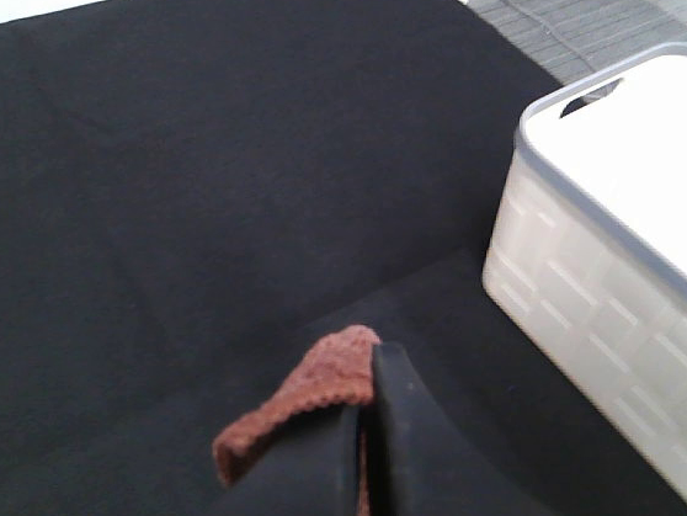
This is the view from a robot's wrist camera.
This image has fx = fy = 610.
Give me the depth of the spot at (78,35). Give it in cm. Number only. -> 83.5
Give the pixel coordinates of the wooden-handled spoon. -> Wooden-handled spoon not found
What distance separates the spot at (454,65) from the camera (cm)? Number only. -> 83.8
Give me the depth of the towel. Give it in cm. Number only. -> 9.7
